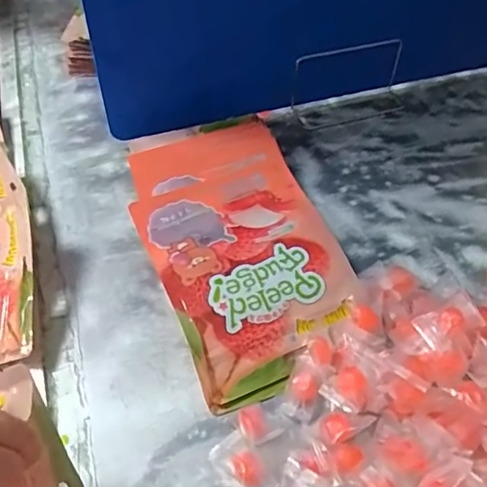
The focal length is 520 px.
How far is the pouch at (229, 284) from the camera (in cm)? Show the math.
Edge pixels: (174, 141), (276, 394)
Real span ~ 26.1 cm
Span in the image = sqrt((276 - 174)**2 + (394 - 141)**2) = 273 px
Distance = focal length * real span / span in the image = 520 * 26.1 / 273 = 49.7 cm
